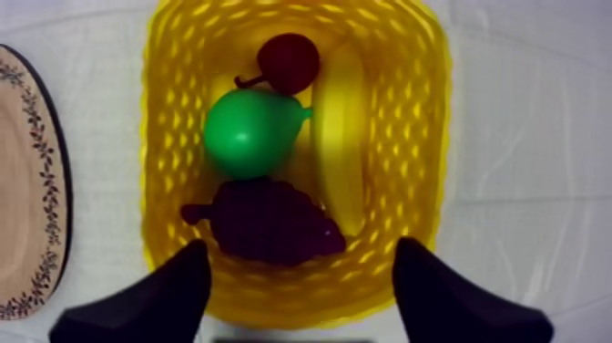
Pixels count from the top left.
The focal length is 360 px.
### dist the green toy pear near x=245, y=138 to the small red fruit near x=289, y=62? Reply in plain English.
Just about 2.4 inches.

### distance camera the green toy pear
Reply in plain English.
Around 8.8 inches.

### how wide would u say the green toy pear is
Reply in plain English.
roughly 2.4 inches

